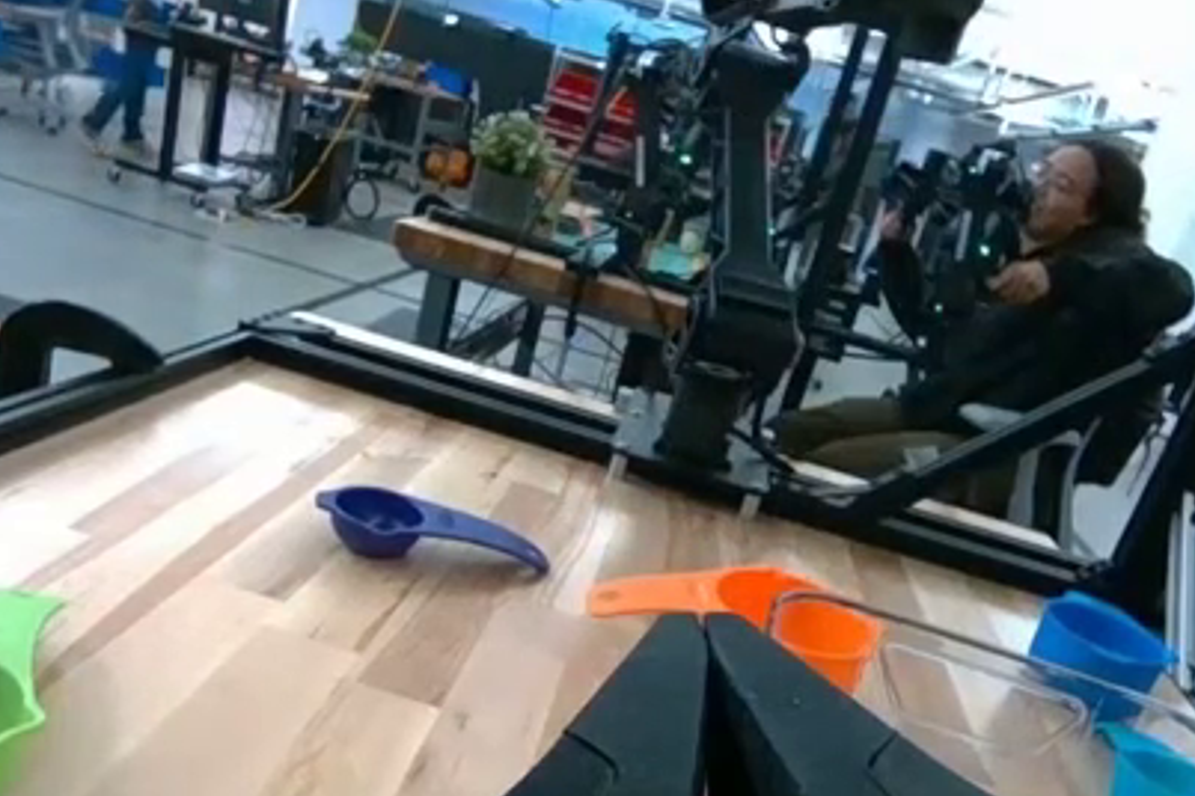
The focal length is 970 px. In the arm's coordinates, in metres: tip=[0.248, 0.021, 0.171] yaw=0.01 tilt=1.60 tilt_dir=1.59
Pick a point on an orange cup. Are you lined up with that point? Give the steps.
Orange cup: at (830, 634)
Spot straight below the gripper: below the picture
Offset right in the picture ≈ 0.129 m
Offset up in the picture ≈ 0.334 m
Picture right, in the arm's axes = (cos(yaw), sin(yaw)) = (cos(0.01), sin(0.01)) = (1.000, 0.010)
Picture up, in the arm's axes = (-sin(yaw), cos(yaw)) = (-0.010, 1.000)
Move = offset right × picture right + offset up × picture up = 0.129 × (1.000, 0.010) + 0.334 × (-0.010, 1.000) = (0.126, 0.335) m
New position = tip + move = (0.248, 0.021) + (0.126, 0.335) = (0.374, 0.356) m
Distance to move = √(0.126² + 0.335²) = 0.358 m
Lined up (within 0.02 m)? 0.358 ≥ 0.02, so no
